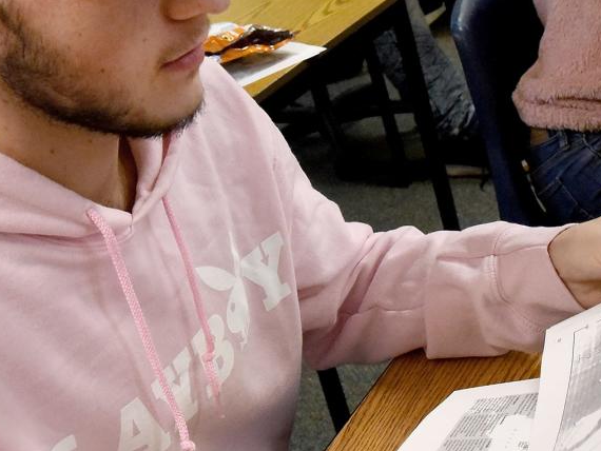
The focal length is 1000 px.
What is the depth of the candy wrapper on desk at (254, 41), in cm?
202.9
